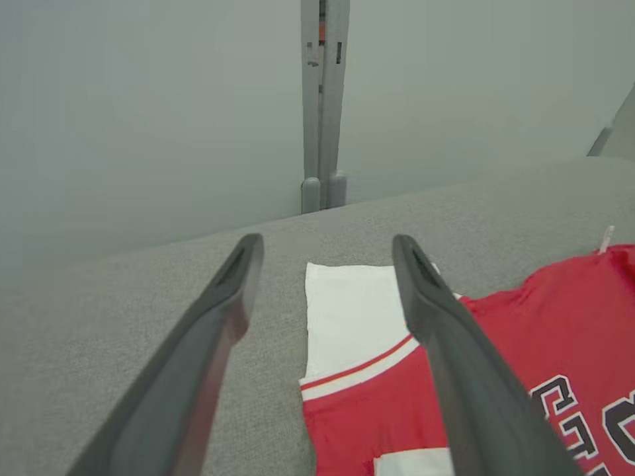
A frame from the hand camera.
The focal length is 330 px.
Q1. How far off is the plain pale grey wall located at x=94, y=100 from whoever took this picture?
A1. Approximately 45.4 cm

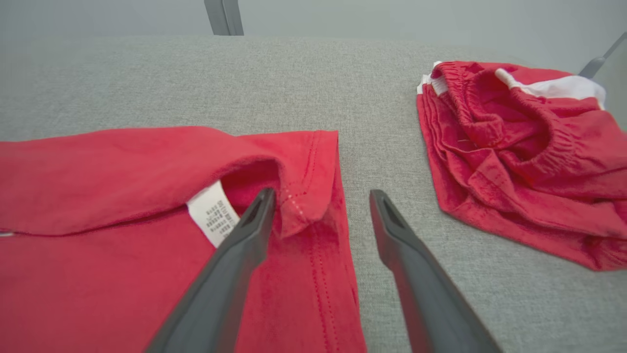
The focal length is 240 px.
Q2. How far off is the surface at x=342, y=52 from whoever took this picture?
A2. Approximately 28.7 cm

